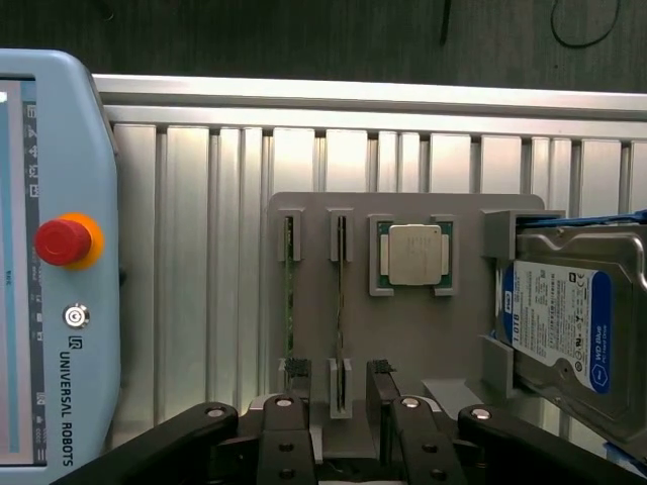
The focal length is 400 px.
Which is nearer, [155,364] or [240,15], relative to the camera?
[155,364]

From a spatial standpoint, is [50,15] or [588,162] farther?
[50,15]

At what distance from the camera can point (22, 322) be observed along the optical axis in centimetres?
26.5

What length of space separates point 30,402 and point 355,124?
30.3 centimetres

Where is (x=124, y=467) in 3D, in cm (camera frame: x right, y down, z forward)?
(-3.8, 4.3, 7.7)

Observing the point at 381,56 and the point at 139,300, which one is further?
the point at 381,56

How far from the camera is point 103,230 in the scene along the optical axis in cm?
26.0

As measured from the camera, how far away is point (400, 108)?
30.8 cm

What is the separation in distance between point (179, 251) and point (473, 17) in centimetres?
123.7

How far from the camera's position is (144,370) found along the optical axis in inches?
11.78

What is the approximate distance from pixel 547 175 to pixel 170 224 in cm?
29.3

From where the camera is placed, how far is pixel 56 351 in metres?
0.264

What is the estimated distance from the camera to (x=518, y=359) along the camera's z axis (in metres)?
0.261

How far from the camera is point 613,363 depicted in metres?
0.180

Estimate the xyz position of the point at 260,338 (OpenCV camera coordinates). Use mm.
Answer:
(-48, 70, 305)

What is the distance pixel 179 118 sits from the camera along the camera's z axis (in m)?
0.297

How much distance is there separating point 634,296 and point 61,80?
1.116ft

